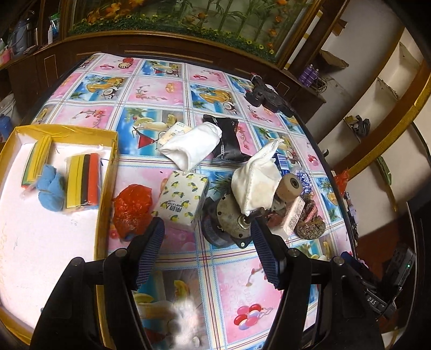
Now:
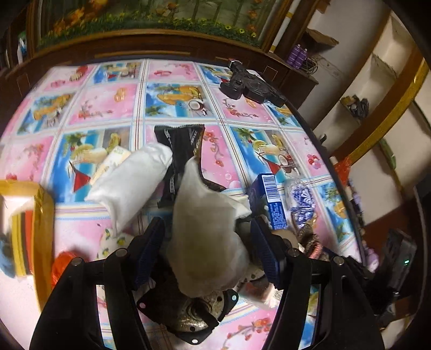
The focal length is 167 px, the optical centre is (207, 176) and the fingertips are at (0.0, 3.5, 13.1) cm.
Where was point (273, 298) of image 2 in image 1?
[288, 227]
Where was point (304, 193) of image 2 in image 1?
[304, 176]
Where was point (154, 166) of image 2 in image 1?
[214, 136]
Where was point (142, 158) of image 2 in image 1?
[206, 129]
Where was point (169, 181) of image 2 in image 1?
[220, 148]
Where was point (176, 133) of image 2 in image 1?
[221, 121]
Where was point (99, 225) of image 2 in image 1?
[161, 172]
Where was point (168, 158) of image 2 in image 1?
[219, 134]
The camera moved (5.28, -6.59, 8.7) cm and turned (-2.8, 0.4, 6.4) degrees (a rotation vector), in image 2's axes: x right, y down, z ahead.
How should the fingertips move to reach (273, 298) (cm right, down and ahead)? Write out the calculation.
In image 1: (288, 227)
Lens distortion: too large to triangulate
Estimated depth ≈ 11.2 cm
Right of the camera ≈ 6.1 cm
Down from the camera ≈ 11.1 cm
Offset = (right, down, depth) − fingertips = (6.1, 11.1, 11.2) − (0.0, 3.5, 13.1) = (6.1, 7.6, -1.9) cm
Between the fingers? no
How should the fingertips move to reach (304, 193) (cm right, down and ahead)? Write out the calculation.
In image 1: (304, 176)
Lens distortion: too large to triangulate
Estimated depth ≈ 22.8 cm
Right of the camera ≈ 15.2 cm
Down from the camera ≈ 2.6 cm
Offset = (right, down, depth) − fingertips = (15.2, 2.6, 22.8) − (0.0, 3.5, 13.1) = (15.2, -0.9, 9.7) cm
Between the fingers? no
